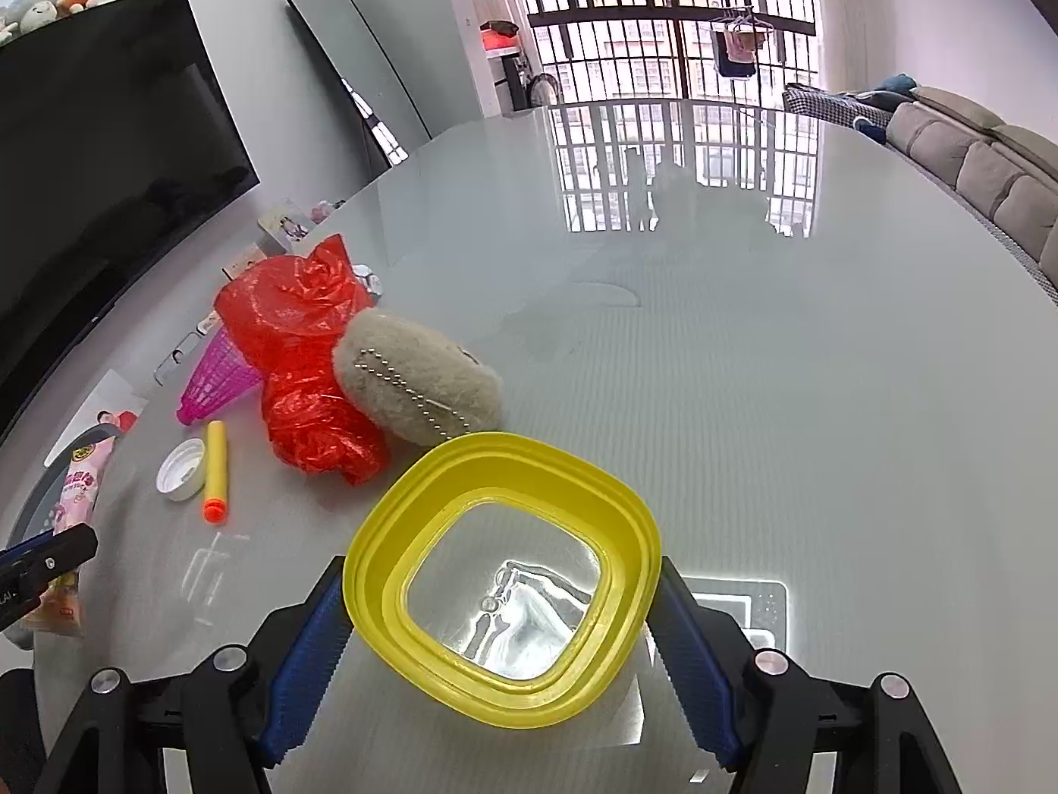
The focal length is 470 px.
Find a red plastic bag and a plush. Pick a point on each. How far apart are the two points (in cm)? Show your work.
Red plastic bag: pixel (284, 313), depth ≈ 18.7 cm
Plush: pixel (381, 351), depth ≈ 15.7 cm
Difference across the image ≈ 6.2 cm
Depth difference = 18.7 - 15.7 = 3.0 cm
Straight-line distance = √(difference across the image² + depth difference²) = √(6.2² + 3.0²) = 6.9 cm
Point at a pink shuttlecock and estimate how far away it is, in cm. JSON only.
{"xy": [221, 375], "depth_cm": 24.5}
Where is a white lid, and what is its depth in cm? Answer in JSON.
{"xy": [183, 471], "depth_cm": 23.3}
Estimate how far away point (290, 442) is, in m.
0.18
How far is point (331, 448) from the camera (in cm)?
17.4
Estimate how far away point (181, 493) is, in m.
0.22
